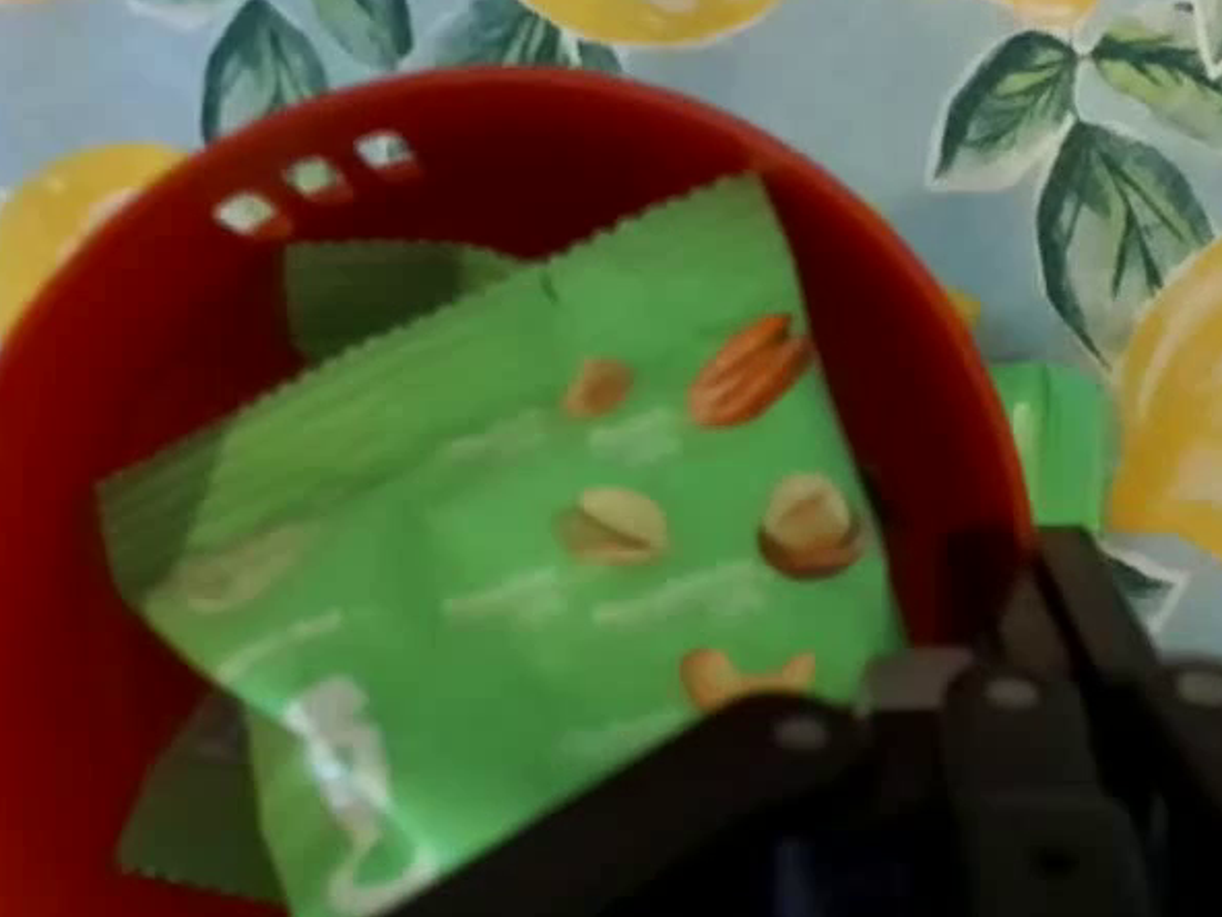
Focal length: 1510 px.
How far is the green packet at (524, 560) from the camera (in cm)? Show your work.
Real size ≈ 6.8 cm
Opposite edges: (237, 698), (830, 415)
Apparent size = sqrt((830 - 237)^2 + (698 - 415)^2) = 657 px
Distance from the camera = focal length * real size / apparent size = 1510 * 6.8 / 657 = 15.6 cm
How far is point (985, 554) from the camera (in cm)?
15.8
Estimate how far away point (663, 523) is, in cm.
15.7
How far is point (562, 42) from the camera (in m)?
0.315
